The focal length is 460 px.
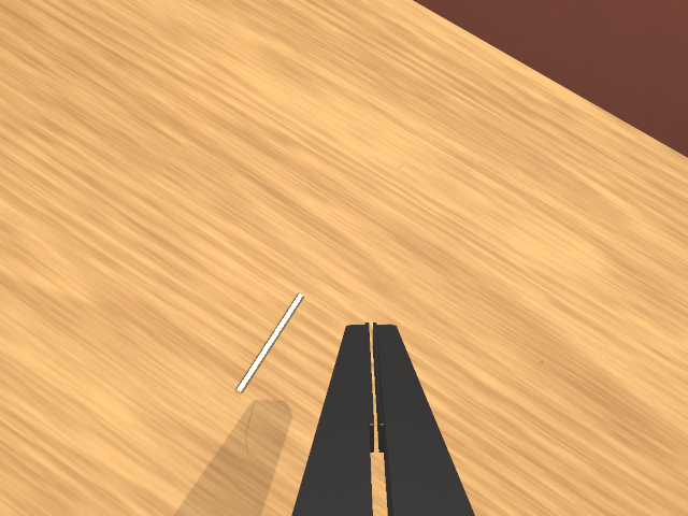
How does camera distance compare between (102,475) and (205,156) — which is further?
(205,156)

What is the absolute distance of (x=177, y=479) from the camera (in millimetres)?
161

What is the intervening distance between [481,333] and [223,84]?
14.9cm

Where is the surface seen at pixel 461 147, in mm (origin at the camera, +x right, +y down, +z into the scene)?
(50, -47, 199)

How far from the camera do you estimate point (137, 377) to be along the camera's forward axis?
16.8 cm

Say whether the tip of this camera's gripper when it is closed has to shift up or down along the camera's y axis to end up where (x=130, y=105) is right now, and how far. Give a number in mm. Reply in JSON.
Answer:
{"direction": "up", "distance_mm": 83}

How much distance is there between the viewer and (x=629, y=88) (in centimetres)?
59.2

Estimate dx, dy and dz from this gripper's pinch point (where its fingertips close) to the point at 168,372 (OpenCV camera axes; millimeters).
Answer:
(-71, 22, 51)

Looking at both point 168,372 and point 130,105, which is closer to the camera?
point 168,372

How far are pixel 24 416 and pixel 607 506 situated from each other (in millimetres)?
210

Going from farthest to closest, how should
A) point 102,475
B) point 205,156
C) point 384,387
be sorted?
point 205,156 → point 102,475 → point 384,387

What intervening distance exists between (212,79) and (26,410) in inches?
5.75

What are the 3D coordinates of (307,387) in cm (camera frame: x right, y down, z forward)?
(-1.3, 4.8, 17.1)

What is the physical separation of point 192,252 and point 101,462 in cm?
8.0

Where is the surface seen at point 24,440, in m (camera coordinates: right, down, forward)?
(-0.111, 0.063, 0.161)

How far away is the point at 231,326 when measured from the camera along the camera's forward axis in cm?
17.4

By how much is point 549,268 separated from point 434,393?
0.070 metres

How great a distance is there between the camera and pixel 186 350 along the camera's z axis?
0.171m

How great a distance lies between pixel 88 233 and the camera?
180 mm

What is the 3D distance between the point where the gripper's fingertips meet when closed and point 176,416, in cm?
9.0

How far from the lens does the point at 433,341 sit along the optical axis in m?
0.178

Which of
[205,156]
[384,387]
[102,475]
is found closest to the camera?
[384,387]

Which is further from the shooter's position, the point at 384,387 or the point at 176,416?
the point at 176,416

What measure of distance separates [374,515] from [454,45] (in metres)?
0.197

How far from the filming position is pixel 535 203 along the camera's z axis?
0.195 m

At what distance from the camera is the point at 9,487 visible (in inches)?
6.17

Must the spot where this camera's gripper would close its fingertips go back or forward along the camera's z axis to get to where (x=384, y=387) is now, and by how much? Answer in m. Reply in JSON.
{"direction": "back", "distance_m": 0.025}
